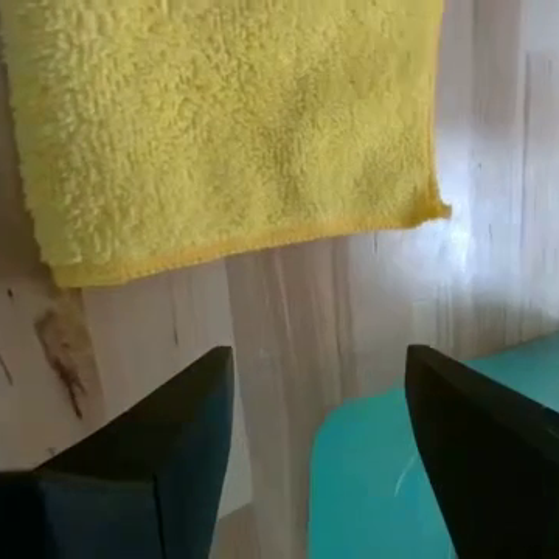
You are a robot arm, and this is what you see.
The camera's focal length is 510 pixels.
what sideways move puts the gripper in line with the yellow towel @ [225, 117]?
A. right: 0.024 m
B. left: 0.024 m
B.
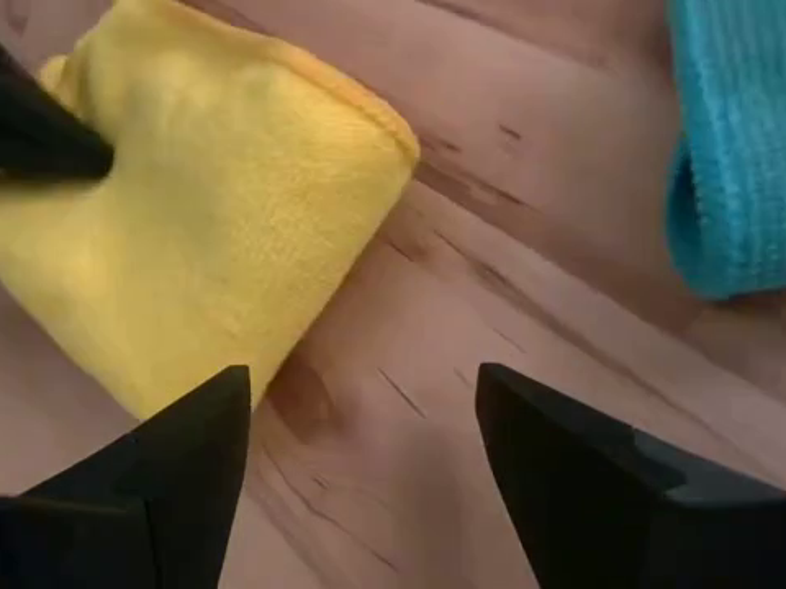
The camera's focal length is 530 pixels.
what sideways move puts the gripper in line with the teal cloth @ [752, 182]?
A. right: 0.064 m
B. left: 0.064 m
A.
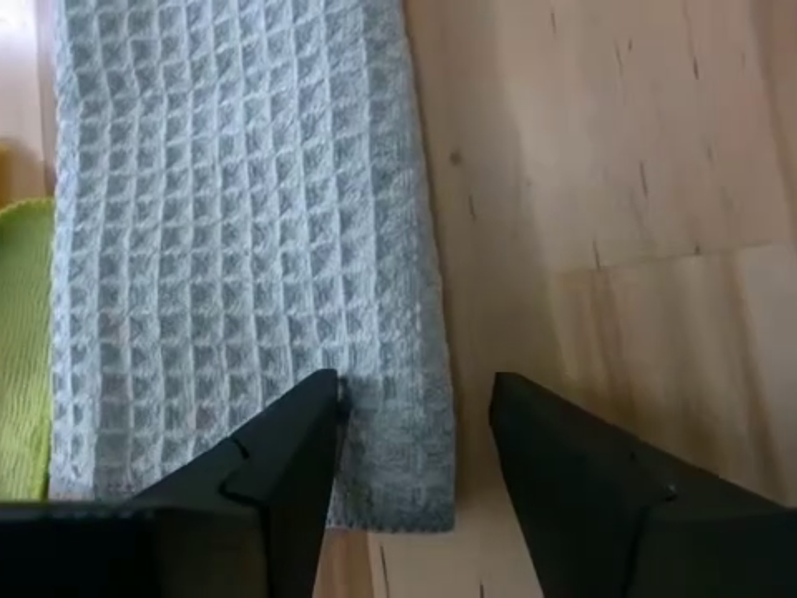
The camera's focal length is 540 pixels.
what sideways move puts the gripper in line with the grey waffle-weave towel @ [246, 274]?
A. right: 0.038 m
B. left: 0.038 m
B.
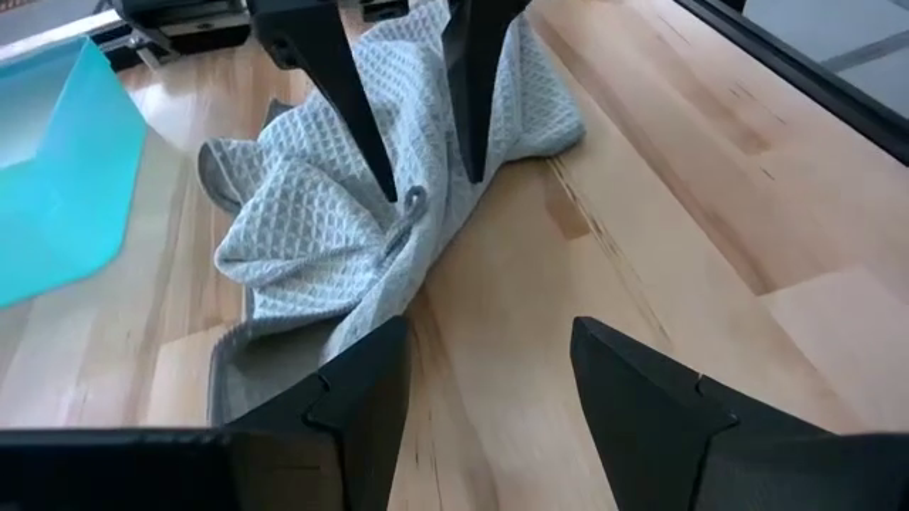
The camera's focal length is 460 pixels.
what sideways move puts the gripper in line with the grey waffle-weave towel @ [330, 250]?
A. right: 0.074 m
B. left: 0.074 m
B.
